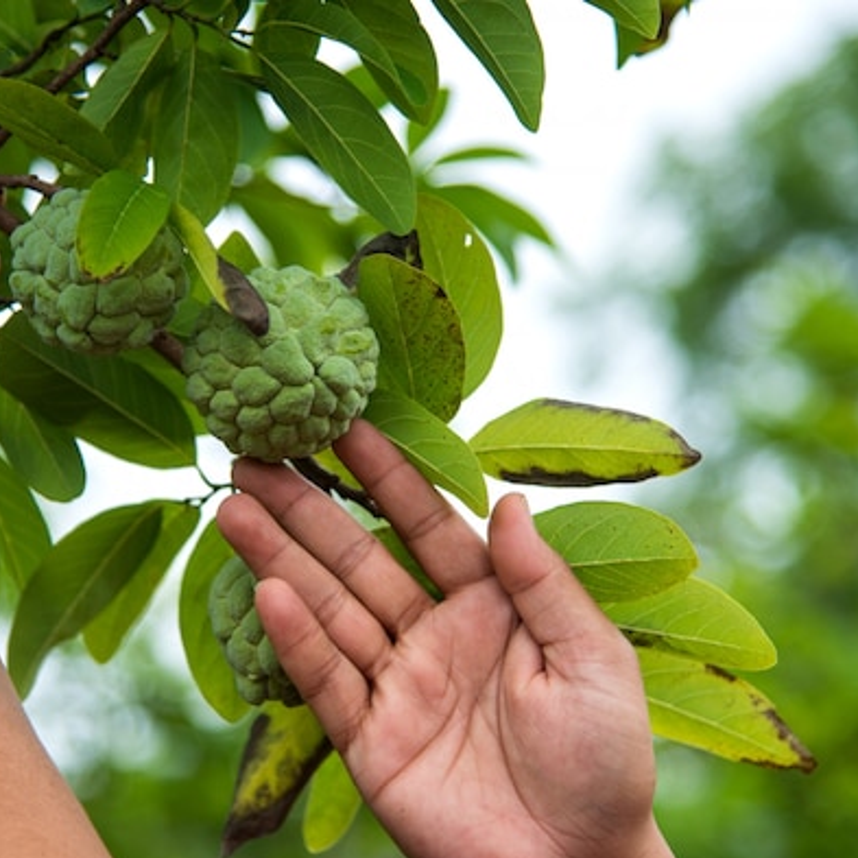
From the camera's point of view, which is nearer: the sugar apple fruit seen at (x=284, y=367) or the point at (x=295, y=249)? sugar apple fruit seen at (x=284, y=367)
How much distance separates the camera from the green leaf seen at (x=579, y=446) (cm)? Just the number. 67.1
I'd like the distance from the camera to the point at (x=634, y=553). (Unit: cm) Just the number. 66.4
How far from the green leaf seen at (x=579, y=446) is the sugar apple fruit seen at (x=284, y=367) (cm)? Just the number. 10.2
How long would a straight line from the point at (x=638, y=557) to the point at (x=634, y=553) be (cm)? Just the number. 0.2
